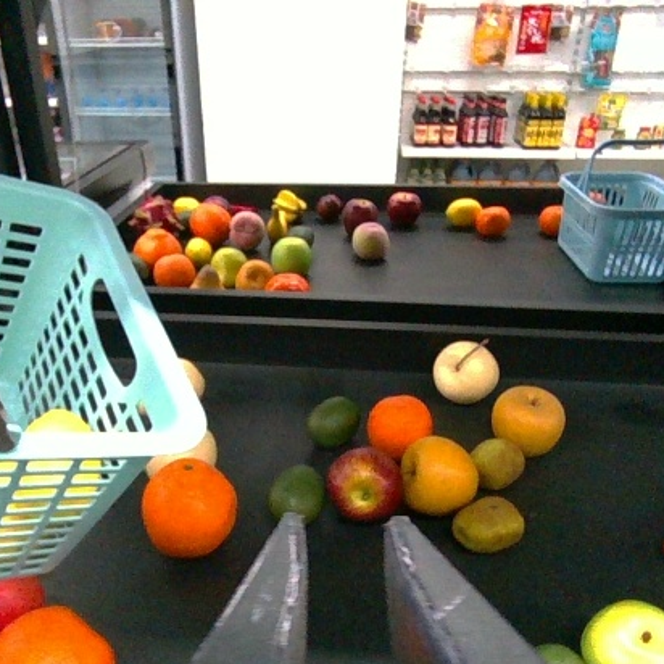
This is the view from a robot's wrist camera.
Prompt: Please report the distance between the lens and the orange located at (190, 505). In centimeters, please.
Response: 61.4 cm

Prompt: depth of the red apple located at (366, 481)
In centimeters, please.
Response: 66.2 cm

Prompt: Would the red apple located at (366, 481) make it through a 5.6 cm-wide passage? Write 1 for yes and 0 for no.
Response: 0

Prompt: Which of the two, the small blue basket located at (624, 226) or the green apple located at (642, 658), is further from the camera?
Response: The small blue basket

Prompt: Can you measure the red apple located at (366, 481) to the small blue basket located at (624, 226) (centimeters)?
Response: 89.1 cm

